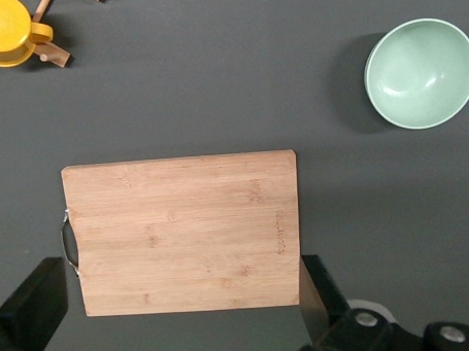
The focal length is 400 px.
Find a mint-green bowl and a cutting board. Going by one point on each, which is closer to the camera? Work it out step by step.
Mint-green bowl: pixel (423, 67), depth ≈ 52.2 cm
Cutting board: pixel (183, 234), depth ≈ 57.9 cm
Compare the depths: 52.2 < 57.9
Closer: mint-green bowl
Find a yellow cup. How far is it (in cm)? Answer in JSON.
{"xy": [3, 34], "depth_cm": 44.0}
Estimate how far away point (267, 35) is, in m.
0.532
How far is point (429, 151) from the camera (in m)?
0.556
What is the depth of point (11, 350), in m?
0.087
